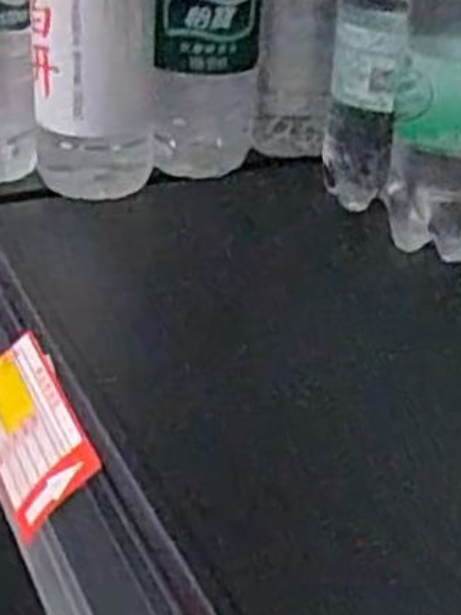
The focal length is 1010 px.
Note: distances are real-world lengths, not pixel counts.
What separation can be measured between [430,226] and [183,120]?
0.505 feet

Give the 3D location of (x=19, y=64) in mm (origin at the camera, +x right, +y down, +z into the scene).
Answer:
(-108, -124, 515)

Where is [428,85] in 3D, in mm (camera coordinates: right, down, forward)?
(90, -101, 458)

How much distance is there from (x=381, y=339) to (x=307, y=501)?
0.09m

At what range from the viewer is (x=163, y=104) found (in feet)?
1.80

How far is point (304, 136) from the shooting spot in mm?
581

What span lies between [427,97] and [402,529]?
0.650 feet

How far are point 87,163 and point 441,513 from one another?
259 millimetres

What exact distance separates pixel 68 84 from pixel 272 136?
132mm

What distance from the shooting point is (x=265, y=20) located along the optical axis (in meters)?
0.54

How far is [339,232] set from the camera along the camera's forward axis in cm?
55.9

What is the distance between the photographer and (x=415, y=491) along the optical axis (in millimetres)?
464

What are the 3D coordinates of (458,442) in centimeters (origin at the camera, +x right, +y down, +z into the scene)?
(10.3, 6.1, 45.8)

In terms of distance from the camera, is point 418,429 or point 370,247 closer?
point 418,429

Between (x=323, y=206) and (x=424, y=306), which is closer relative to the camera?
(x=424, y=306)

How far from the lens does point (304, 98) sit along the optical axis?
1.873ft

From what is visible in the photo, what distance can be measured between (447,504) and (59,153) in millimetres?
266

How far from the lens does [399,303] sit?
1.674 feet

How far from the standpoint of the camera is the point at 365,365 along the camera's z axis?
1.698 ft

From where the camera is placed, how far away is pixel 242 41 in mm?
539

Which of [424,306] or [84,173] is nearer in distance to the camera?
[424,306]
